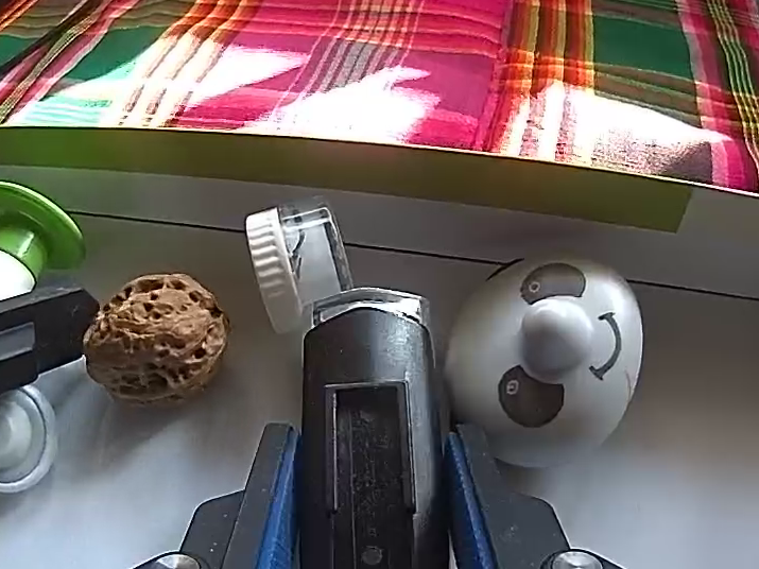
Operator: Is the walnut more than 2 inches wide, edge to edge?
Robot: Nope.
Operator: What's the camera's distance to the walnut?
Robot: Roughly 4.9 inches.
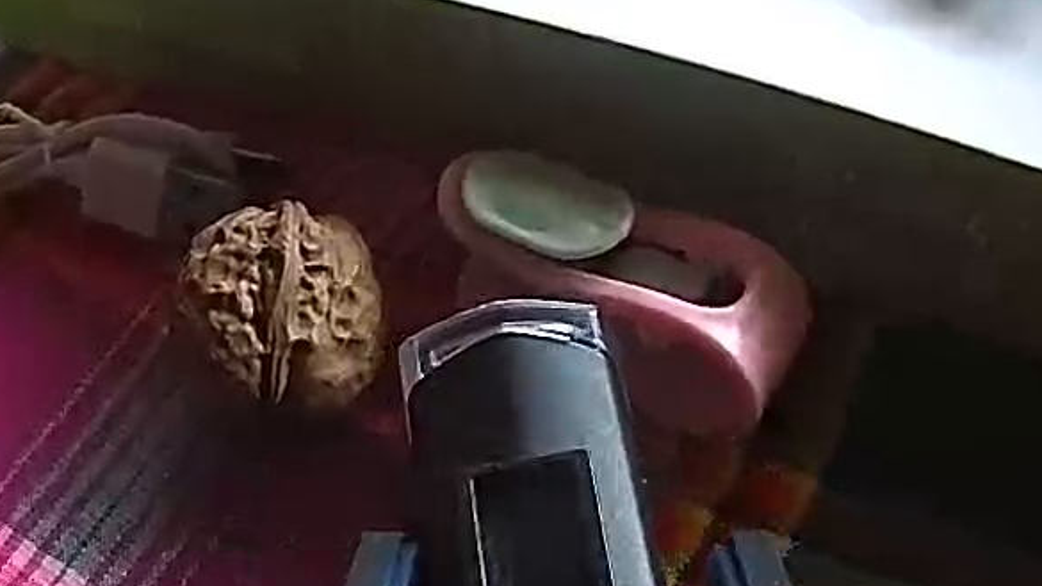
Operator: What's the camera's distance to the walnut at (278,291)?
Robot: Roughly 5.1 inches.
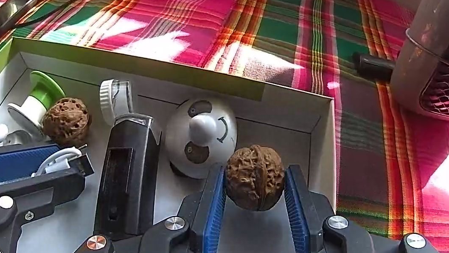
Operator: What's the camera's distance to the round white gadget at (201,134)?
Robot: Roughly 5.0 inches.
